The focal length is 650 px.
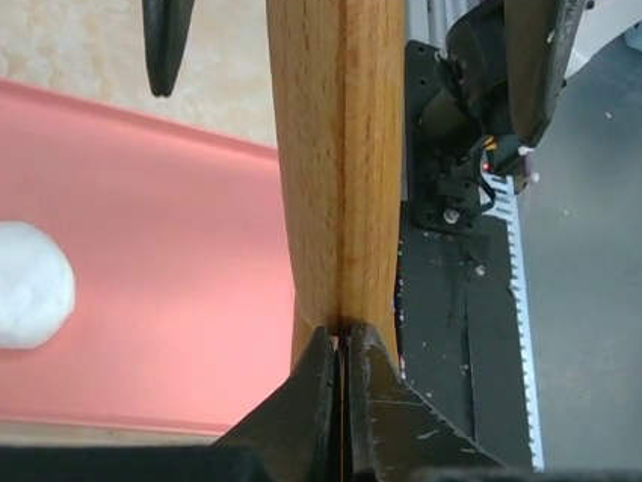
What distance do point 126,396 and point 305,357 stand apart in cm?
32.0

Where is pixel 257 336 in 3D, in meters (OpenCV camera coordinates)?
(-0.044, 0.067, 0.457)

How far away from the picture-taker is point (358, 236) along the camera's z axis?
13.3 cm

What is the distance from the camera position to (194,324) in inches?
17.40

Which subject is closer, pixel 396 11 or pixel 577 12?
pixel 396 11

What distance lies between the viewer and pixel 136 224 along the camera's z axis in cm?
45.4

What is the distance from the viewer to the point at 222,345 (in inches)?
17.49

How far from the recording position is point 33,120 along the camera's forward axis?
0.452 meters

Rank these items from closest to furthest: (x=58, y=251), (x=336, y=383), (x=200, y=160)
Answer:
(x=336, y=383)
(x=58, y=251)
(x=200, y=160)

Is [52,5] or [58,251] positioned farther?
[52,5]

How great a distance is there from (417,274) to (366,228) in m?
0.409

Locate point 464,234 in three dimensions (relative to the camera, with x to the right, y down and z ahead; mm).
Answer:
(125, -5, 564)

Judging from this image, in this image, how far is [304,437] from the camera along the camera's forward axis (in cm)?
8.4

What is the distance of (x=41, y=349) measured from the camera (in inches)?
15.66

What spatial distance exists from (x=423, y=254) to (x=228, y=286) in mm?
172

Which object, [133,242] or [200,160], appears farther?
[200,160]

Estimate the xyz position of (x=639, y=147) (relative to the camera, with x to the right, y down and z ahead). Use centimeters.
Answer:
(36.1, -10.6, 72.4)

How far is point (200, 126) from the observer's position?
0.509 metres

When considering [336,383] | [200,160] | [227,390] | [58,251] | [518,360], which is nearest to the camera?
[336,383]

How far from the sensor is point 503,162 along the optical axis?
62.2 centimetres

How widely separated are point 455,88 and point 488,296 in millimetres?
176

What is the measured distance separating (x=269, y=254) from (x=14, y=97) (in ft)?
0.670

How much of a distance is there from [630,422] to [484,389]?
15.8cm
